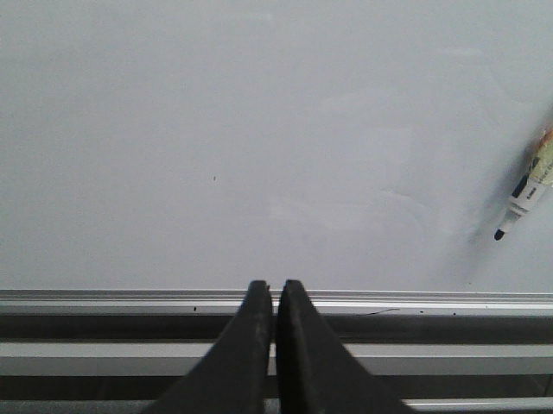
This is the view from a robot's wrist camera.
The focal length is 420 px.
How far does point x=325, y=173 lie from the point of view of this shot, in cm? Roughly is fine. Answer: 28 cm
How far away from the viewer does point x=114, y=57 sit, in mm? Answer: 247 mm
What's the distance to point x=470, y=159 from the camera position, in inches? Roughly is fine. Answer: 11 in
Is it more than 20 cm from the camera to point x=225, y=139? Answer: Yep
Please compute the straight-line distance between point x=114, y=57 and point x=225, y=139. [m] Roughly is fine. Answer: 0.08 m
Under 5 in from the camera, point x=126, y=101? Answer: Nope
